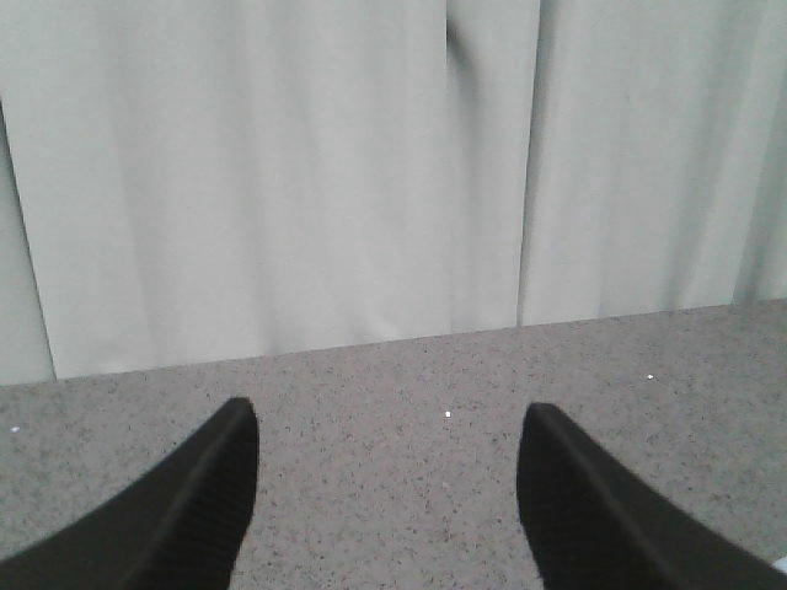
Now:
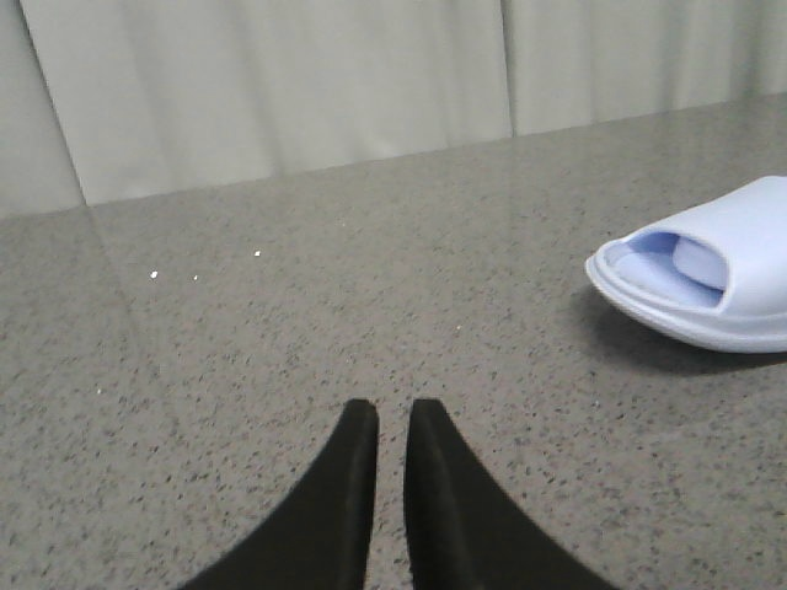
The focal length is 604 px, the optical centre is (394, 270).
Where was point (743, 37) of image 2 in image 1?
[752, 244]
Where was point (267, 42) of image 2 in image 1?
[276, 224]
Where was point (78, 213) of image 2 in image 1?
[46, 393]
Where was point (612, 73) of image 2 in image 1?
[623, 270]
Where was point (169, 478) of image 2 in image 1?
out of view
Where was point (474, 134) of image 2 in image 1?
[479, 320]
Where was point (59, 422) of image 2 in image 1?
out of view
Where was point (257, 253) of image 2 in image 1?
hidden
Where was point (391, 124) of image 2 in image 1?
[396, 309]
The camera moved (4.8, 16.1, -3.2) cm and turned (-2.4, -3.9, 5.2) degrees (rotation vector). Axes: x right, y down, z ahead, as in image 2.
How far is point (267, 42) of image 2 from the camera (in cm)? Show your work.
In image 1: (276, 224)
Lens distortion: small
Without the rotation = (276, 224) rotated by (2.4, 3.9, -5.2) degrees = (313, 208)
Disparity in y = 208 - 42 = 166 px
Pixels from centre = 208 - 270 = -62 px
Depth = (focal length * move down - pixels from centre * move ahead) / disparity = (604 * 16.1 - (-62) * (-3.2)) / 166 = (9724.4 - 198.4) / 166 = 9526 / 166 = 57.4 cm
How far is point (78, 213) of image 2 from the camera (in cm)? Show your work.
In image 1: (46, 393)
Lens distortion: small
Without the rotation = (46, 393) rotated by (2.4, 3.9, -5.2) degrees = (112, 391)
Disparity in y = 391 - 213 = 178 px
Pixels from centre = 391 - 270 = 121 px
Depth = (focal length * move down - pixels from centre * move ahead) / disparity = (604 * 16.1 - 121 * (-3.2)) / 178 = (9724.4 - (-387.2)) / 178 = 10111.6 / 178 = 56.8 cm
